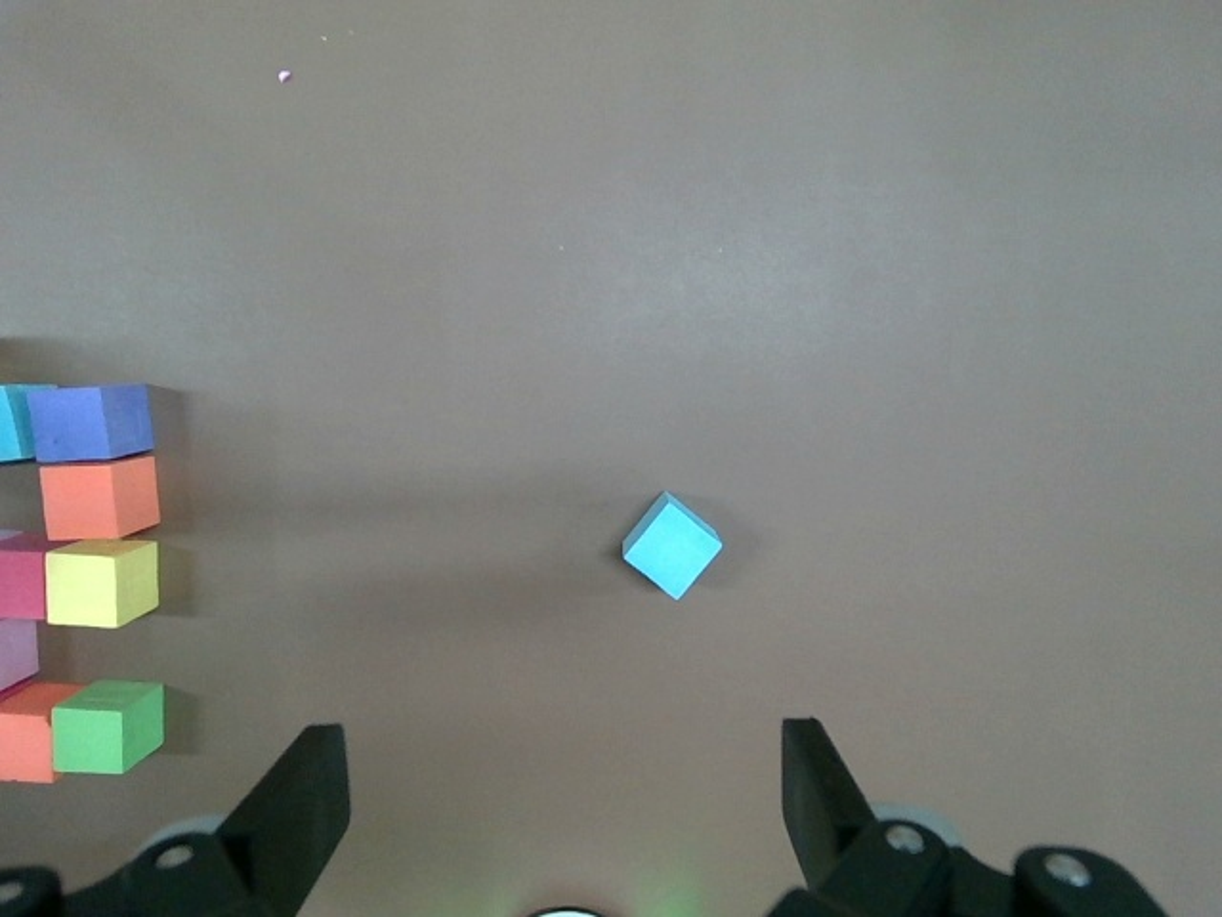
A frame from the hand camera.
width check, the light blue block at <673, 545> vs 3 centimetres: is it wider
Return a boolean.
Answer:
True
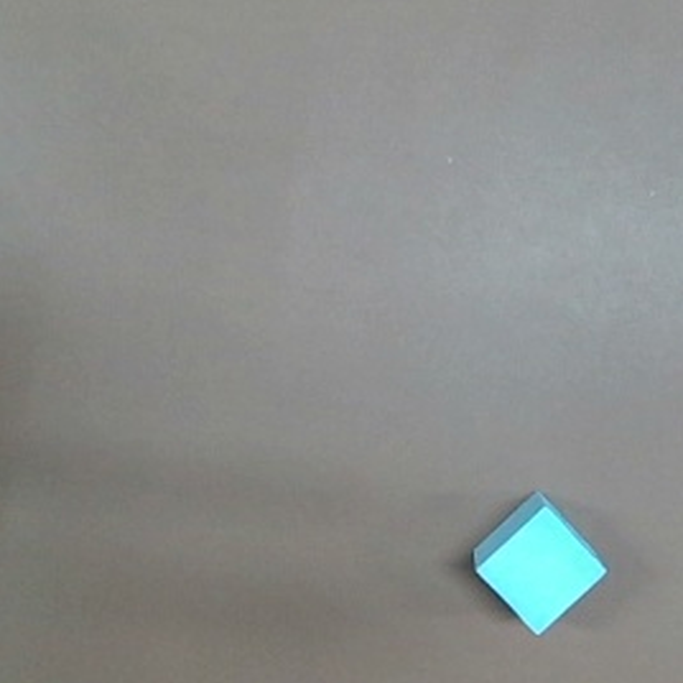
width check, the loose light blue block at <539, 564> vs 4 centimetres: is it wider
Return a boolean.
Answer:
True
